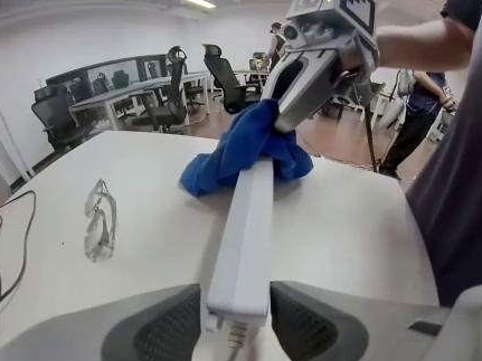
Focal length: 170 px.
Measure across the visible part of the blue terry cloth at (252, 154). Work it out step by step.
True size ≈ 14.4 cm
Edges: (191, 193), (292, 131)
Size in pixels = √((292 - 191)² + (193 - 131)²) = 119 px
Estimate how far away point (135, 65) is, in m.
3.09
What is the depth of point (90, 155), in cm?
33.9
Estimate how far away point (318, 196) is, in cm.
21.6
